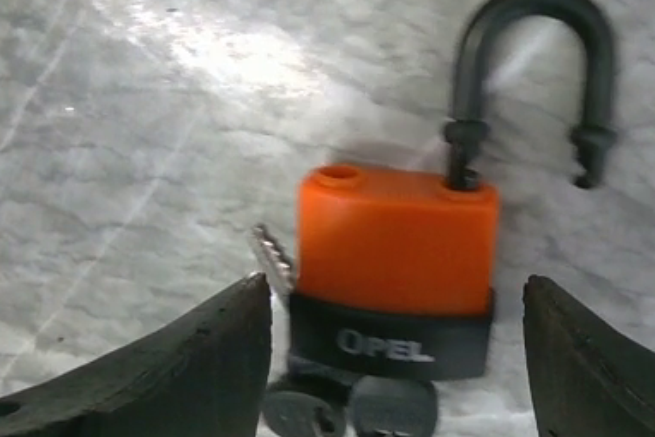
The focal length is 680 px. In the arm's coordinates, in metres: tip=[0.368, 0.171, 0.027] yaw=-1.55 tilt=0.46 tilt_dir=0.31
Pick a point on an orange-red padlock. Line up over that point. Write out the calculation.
Orange-red padlock: pixel (393, 297)
Spot straight below the gripper: (394, 290)
Gap right in the picture ≈ 0.001 m
Gap up in the picture ≈ 0.002 m
Picture right, in the arm's axes = (cos(yaw), sin(yaw)) = (cos(-1.55), sin(-1.55)) = (0.021, -1.000)
Picture up, in the arm's axes = (-sin(yaw), cos(yaw)) = (1.000, 0.021)
Move = gap right × picture right + gap up × picture up = 0.001 × (0.021, -1.000) + 0.002 × (1.000, 0.021) = (0.002, -0.001) m
Goal = tip + move = (0.368, 0.171) + (0.002, -0.001) = (0.370, 0.170) m
Length of the move = √(0.002² + (-0.001)²) = 0.002 m
Lined up before moving (within 0.02 m)? 0.002 < 0.02, so yes
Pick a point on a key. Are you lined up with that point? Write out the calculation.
Key: pixel (400, 408)
Spot straight below the gripper: (394, 290)
Gap right in the picture ≈ 0.000 m
Gap up in the picture ≈ -0.035 m
Picture right, in the arm's axes = (cos(yaw), sin(yaw)) = (cos(-1.55), sin(-1.55)) = (0.021, -1.000)
Picture up, in the arm's axes = (-sin(yaw), cos(yaw)) = (1.000, 0.021)
Move = gap right × picture right + gap up × picture up = 0.000 × (0.021, -1.000) + (-0.035) × (1.000, 0.021) = (-0.035, -0.001) m
Goal = tip + move = (0.368, 0.171) + (-0.035, -0.001) = (0.333, 0.170) m
Length of the move = √((-0.035)² + (-0.001)²) = 0.035 m
Lined up (within 0.02 m)? 0.035 ≥ 0.02, so no
